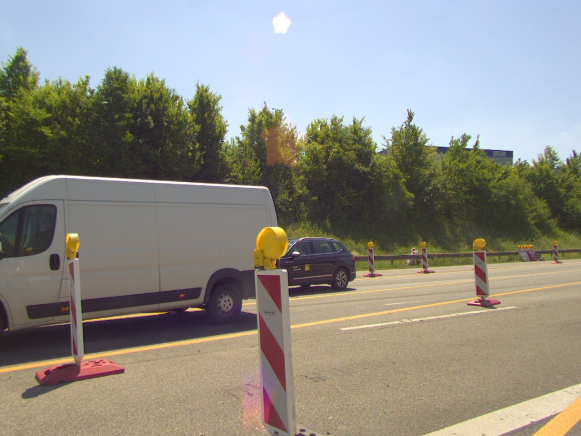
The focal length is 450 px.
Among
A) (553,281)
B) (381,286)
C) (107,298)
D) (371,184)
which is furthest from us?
(371,184)

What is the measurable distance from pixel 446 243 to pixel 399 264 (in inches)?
455

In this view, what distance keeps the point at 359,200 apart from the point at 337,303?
2610 cm

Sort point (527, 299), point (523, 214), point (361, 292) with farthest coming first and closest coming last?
point (523, 214), point (361, 292), point (527, 299)

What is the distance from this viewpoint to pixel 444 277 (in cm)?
1964

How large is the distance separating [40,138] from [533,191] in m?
51.3

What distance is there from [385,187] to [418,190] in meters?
5.54

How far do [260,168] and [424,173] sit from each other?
610 inches

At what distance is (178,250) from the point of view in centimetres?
740

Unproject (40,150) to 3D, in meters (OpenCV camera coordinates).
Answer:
(-14.32, -3.71, 24.18)

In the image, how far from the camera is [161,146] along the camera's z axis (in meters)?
28.9

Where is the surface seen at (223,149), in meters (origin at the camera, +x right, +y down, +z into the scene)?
(-4.90, -4.81, 32.12)

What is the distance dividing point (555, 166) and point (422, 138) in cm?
3059

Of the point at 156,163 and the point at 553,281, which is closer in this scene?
the point at 553,281

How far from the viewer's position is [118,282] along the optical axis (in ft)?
21.7

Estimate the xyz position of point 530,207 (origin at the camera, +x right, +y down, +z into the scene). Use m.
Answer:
(25.70, -1.02, 51.87)

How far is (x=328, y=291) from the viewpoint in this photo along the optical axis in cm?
1370

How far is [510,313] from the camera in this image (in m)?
9.44

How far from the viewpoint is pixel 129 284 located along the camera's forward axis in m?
6.74

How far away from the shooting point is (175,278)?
733 centimetres

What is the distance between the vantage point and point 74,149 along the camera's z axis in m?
25.6

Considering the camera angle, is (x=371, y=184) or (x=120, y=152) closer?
(x=120, y=152)

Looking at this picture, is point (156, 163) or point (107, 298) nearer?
point (107, 298)
